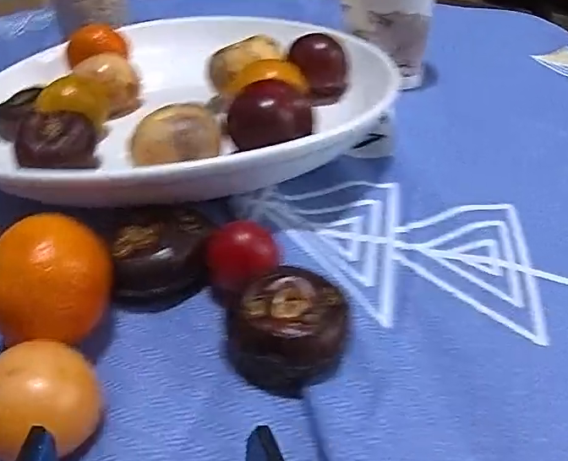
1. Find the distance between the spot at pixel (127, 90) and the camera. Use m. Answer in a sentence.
The spot at pixel (127, 90) is at a depth of 0.291 metres.
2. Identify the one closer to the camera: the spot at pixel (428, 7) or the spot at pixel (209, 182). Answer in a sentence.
Comparing the spot at pixel (428, 7) and the spot at pixel (209, 182), the smaller distance from the camera belongs to the spot at pixel (209, 182).
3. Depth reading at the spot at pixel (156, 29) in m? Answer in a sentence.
Measured from the camera, the spot at pixel (156, 29) is 0.376 metres away.
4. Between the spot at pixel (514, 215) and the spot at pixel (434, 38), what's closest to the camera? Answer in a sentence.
The nearer to the camera, of the spot at pixel (514, 215) and the spot at pixel (434, 38), is the spot at pixel (514, 215).
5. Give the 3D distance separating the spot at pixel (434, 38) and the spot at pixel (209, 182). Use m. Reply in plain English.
Straight-line distance, the spot at pixel (434, 38) to the spot at pixel (209, 182): 0.361 metres.
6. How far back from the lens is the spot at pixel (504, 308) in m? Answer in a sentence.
The spot at pixel (504, 308) has a depth from the camera of 0.188 metres.
